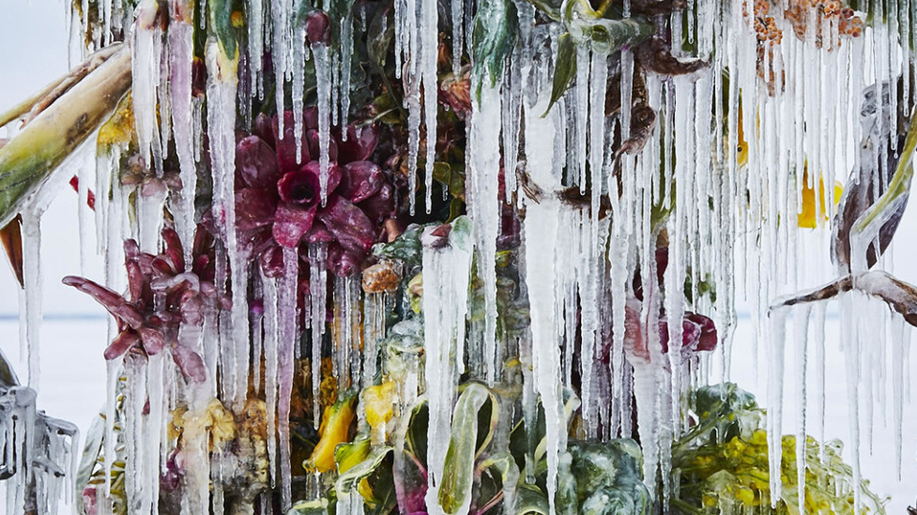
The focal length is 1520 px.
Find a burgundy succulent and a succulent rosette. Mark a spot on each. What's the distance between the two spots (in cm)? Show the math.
Burgundy succulent: at (163, 299), depth ≈ 136.8 cm
Succulent rosette: at (312, 195), depth ≈ 136.9 cm
Gap across the image ≈ 16.3 cm
Depth gap = 136.9 - 136.8 = 0.1 cm
Total distance = sqrt(gap across the image^2 + depth gap^2) = sqrt(16.3^2 + 0.1^2) = 16.3 cm
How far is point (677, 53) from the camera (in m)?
1.282
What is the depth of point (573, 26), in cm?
119.6
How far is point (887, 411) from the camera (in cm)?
130.0
